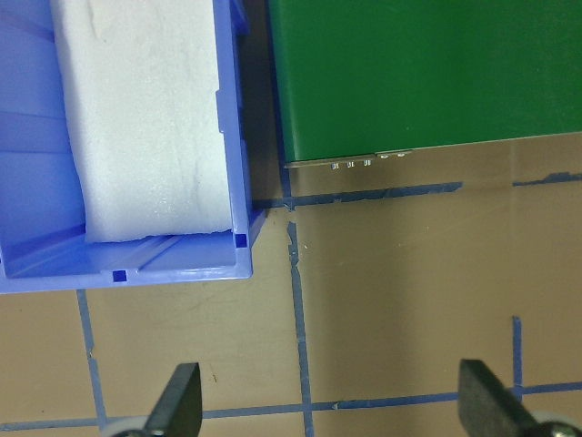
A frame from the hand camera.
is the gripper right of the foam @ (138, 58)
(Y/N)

Y

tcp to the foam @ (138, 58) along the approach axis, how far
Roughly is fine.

0.26 m

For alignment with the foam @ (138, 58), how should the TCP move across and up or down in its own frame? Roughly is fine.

0.16 m left; 0.18 m up

